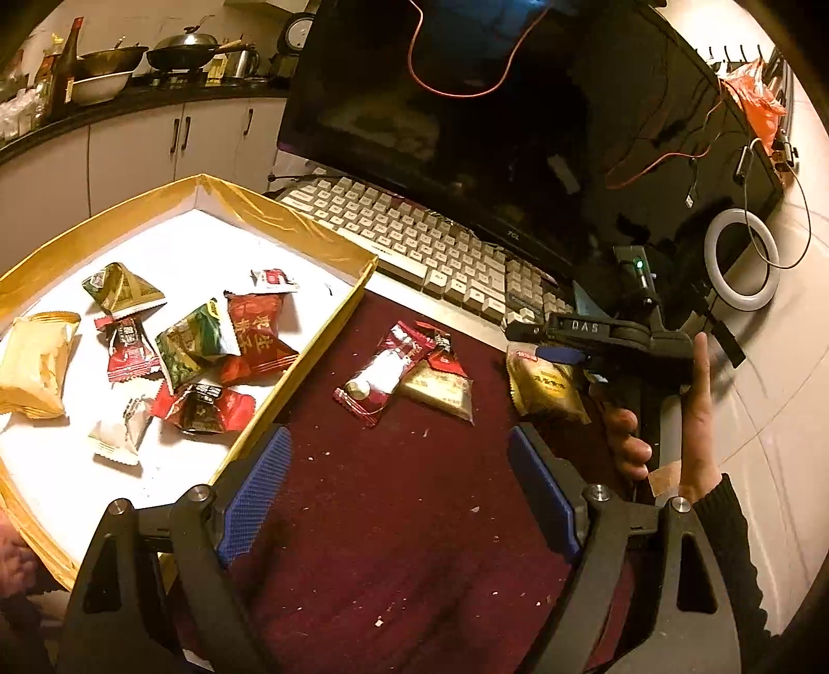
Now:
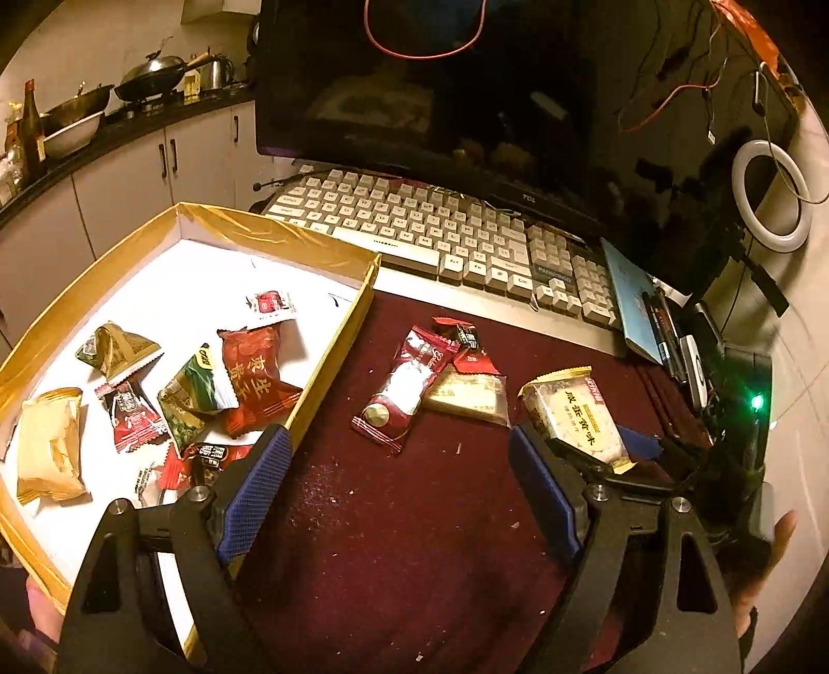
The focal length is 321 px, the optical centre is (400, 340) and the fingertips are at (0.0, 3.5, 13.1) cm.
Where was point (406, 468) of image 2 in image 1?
[379, 442]
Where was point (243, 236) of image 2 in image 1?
[255, 217]
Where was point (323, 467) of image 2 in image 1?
[305, 428]
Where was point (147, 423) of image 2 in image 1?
[144, 359]
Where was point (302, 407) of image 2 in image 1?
[293, 373]
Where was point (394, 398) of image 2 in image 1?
[375, 377]
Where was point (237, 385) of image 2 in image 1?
[240, 337]
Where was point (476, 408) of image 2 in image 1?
[445, 401]
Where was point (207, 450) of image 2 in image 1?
[204, 388]
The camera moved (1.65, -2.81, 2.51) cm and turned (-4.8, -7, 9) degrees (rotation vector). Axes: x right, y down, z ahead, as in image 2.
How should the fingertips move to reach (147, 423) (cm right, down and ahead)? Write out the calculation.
Same point in image 1: (144, 359)
Lens distortion: too large to triangulate
Depth ≈ 14.0 cm
Right of the camera ≈ -14.8 cm
Down from the camera ≈ 4.9 cm
From the fingertips = (right, down, depth) − fingertips = (-14.8, 4.9, 14.0) − (0.0, 3.5, 13.1) = (-14.8, 1.4, 0.9) cm
Between the fingers? no
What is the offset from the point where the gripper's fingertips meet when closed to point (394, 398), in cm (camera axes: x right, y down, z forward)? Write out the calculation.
Same point in image 1: (375, 377)
Lens distortion: small
With the camera's turn undone = (375, 377) rotated by (4.8, 7, -9) degrees = (418, 350)
Parallax in y = 350 − 398 = -48 px
Pixels from centre = 350 − 340 = 10 px
Depth = (focal length × move down − pixels from centre × move ahead) / parallax = (321 × (-2.81) − 10 × 2.51) / (-48) = (-902.01 − 25.1) / (-48) = -927.11 / (-48) = 19.3 cm
Right of the camera = (x − centre x) × depth / focal length = (394 − 400) × 19.3 / 321 = -0.4 cm
Down from the camera = (y − centre y) × depth / focal length = (398 − 340) × 19.3 / 321 = 3.5 cm
From the fingertips = (right, down, depth) − fingertips = (-0.4, 3.5, 19.3) − (0.0, 3.5, 13.1) = (-0.4, 0.0, 6.2) cm
Between the fingers? no
